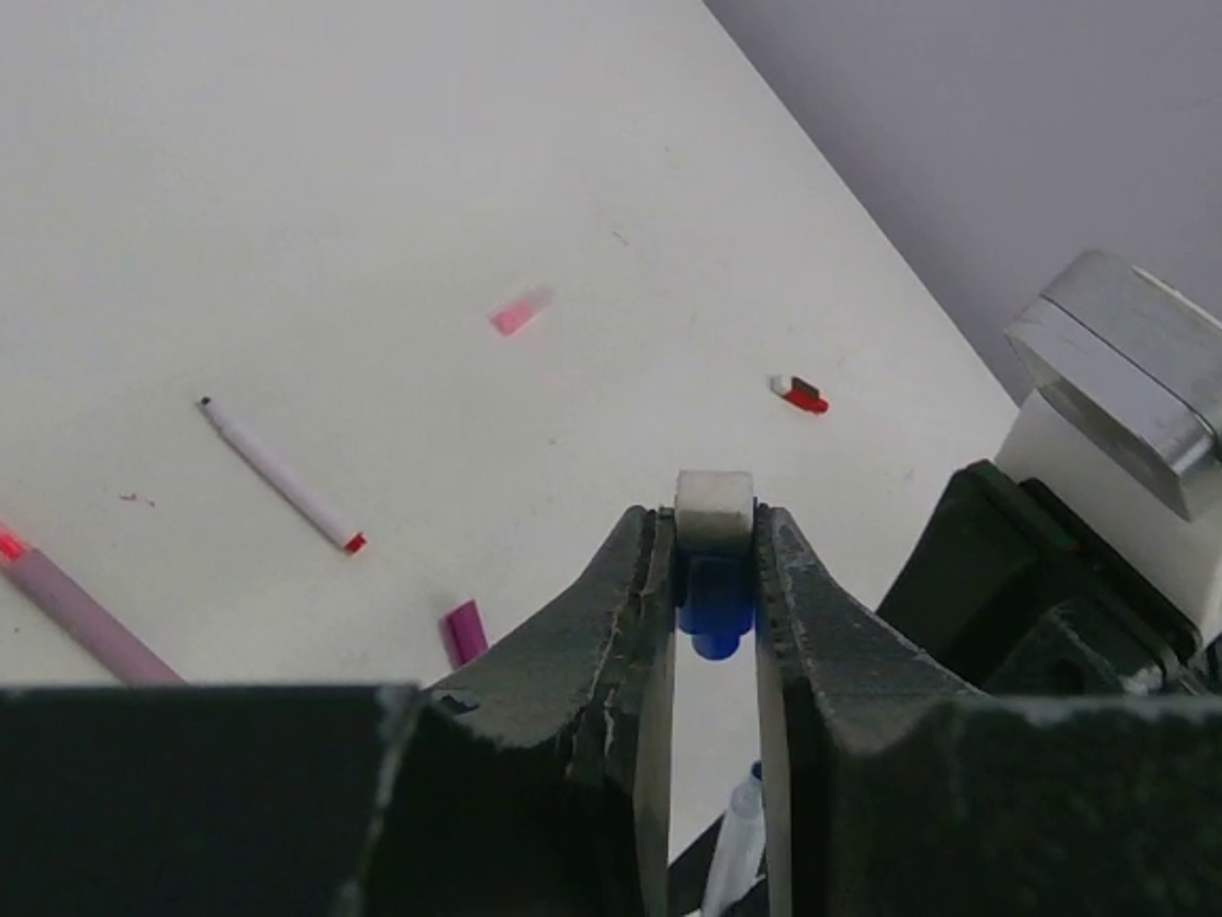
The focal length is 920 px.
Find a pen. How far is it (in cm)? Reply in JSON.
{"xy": [312, 504], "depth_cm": 37.5}
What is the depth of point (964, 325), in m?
0.837
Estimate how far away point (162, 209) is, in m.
0.397
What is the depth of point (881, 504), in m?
0.621
